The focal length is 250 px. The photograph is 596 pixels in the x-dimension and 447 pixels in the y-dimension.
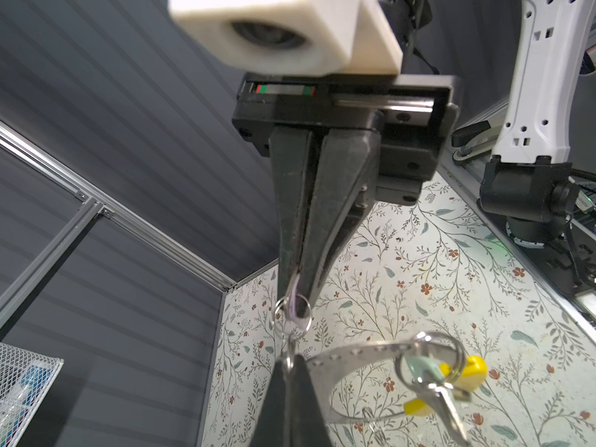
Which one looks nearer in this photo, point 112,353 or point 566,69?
point 566,69

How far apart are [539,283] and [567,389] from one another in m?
0.124

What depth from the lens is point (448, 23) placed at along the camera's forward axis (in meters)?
0.503

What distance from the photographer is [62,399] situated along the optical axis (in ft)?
1.465

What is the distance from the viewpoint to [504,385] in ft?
1.098

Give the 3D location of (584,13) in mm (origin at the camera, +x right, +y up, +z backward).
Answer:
(292, 201, -273)

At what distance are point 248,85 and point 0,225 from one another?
0.673 m

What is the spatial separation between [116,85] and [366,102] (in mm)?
611

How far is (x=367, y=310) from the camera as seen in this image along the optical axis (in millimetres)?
507

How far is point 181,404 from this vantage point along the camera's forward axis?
2.014ft

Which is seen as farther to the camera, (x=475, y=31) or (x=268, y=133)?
(x=475, y=31)

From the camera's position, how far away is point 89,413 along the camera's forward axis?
0.468 metres

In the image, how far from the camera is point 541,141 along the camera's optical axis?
0.302 meters

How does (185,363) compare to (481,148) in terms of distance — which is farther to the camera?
(185,363)

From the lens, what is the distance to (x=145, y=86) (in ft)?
1.706

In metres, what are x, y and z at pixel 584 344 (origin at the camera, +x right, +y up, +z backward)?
(0.339, -0.134, -0.314)

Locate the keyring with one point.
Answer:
(357,350)

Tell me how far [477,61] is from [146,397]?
0.986 meters
